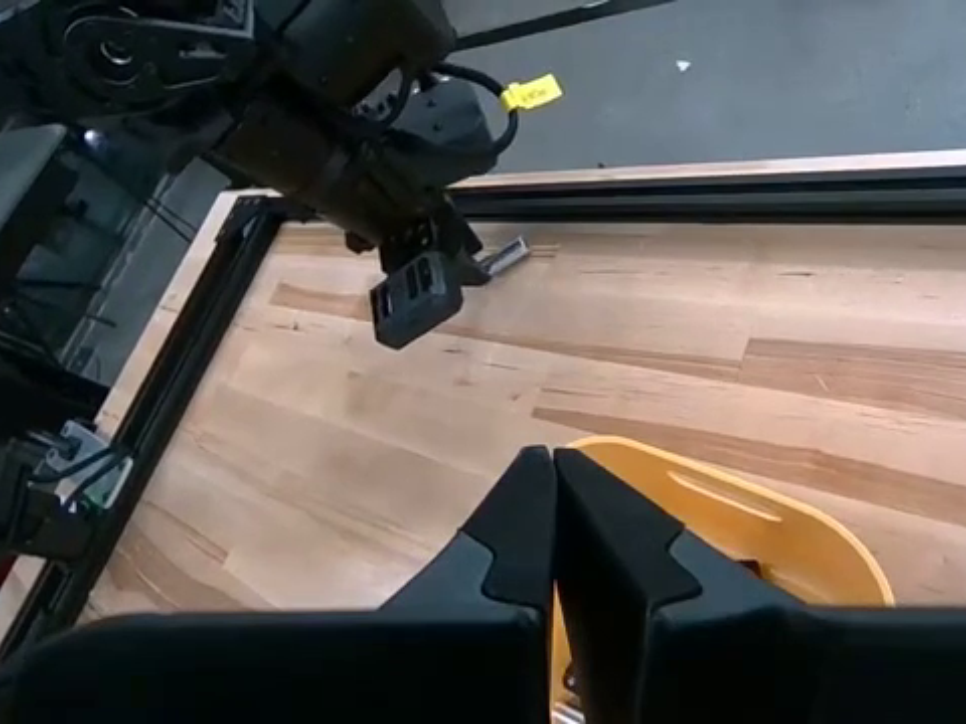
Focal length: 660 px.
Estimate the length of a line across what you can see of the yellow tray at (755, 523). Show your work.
True span ≈ 12.0 cm
Opposite edges: (590, 438), (892, 598)
Apparent span = √((892 - 590)² + (598 - 438)²) = 342 px
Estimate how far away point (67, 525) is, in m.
0.588
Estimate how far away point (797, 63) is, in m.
1.488
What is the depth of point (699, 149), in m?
1.542
